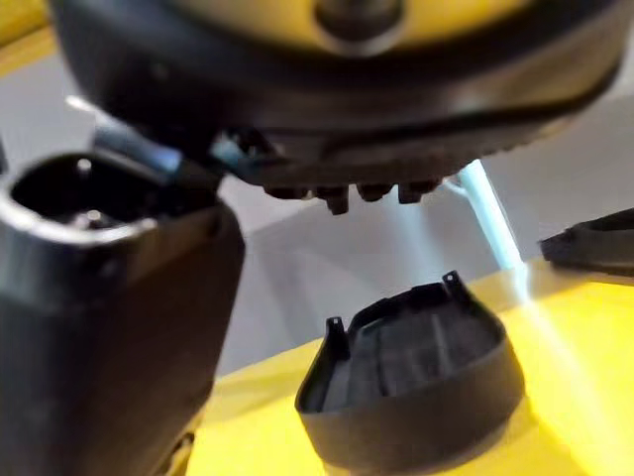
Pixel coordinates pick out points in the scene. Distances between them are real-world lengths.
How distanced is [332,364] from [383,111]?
23.3cm

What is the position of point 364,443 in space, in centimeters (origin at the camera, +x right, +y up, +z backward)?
(1.8, -9.0, -13.7)

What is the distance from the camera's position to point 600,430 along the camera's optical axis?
0.427 ft

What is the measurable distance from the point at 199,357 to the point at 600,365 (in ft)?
0.709

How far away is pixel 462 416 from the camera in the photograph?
131mm

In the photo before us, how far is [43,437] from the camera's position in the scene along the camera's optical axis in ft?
0.162

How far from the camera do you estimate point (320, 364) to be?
0.238 metres

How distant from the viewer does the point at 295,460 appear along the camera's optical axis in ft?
0.625

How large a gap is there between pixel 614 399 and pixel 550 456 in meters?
0.051

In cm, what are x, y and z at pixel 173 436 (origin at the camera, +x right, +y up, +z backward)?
(-3.4, -4.3, -6.8)

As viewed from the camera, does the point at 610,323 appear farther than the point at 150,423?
Yes

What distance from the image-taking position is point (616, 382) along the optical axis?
154 mm

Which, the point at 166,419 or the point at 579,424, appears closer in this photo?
the point at 166,419

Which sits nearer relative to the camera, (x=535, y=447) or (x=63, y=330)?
(x=63, y=330)

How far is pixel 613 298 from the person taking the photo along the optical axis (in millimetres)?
239

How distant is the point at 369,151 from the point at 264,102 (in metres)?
0.023

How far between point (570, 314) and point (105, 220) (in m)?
0.307

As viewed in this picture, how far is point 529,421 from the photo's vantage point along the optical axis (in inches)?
5.72

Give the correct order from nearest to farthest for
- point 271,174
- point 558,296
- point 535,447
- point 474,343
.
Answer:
point 271,174 → point 535,447 → point 474,343 → point 558,296

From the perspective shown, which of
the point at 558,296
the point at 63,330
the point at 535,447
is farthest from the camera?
the point at 558,296

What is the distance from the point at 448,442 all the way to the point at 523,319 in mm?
180

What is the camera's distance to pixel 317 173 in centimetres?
6.9

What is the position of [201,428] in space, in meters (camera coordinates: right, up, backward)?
(-0.121, -0.182, -0.300)
